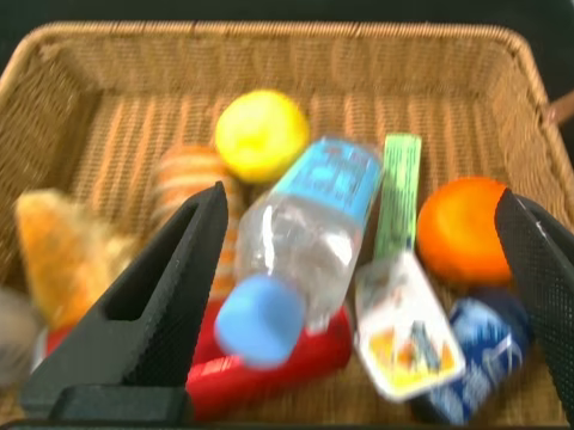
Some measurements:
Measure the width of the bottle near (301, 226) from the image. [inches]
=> 2.3
